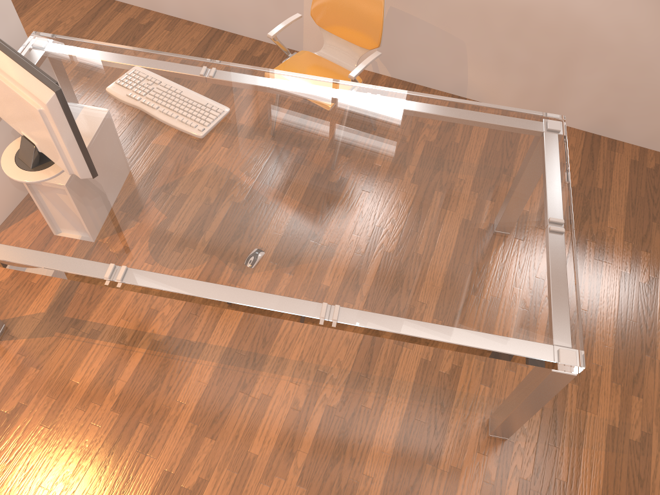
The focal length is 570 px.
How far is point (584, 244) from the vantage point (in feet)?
9.41

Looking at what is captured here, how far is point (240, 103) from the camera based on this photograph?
224cm

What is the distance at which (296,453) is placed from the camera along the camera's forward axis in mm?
2227

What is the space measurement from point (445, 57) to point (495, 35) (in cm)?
31

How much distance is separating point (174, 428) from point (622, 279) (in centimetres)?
216

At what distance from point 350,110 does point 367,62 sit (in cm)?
48

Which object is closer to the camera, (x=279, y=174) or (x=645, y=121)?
(x=279, y=174)

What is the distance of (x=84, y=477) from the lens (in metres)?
2.14

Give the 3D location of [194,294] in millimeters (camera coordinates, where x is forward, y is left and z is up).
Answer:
(1751, 414, -145)

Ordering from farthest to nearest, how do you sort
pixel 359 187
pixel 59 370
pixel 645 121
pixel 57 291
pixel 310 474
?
1. pixel 645 121
2. pixel 57 291
3. pixel 59 370
4. pixel 310 474
5. pixel 359 187

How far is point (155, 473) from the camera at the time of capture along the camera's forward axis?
7.09 ft

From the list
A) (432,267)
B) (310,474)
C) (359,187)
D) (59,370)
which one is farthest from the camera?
(59,370)

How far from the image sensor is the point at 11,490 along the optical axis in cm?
210

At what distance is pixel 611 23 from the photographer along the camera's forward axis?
2805mm

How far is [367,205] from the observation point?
6.50 feet

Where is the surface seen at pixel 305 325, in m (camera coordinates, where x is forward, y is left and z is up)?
(2.54, 0.11, -0.35)

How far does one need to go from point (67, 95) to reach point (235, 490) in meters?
1.64

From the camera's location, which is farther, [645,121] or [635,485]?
[645,121]

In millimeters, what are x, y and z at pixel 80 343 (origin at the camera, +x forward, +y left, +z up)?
(2437, 1065, -411)

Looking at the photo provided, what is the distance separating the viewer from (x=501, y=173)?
2.10 metres

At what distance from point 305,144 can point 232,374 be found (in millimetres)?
1004

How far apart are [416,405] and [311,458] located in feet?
1.58

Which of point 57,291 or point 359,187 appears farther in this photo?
point 57,291
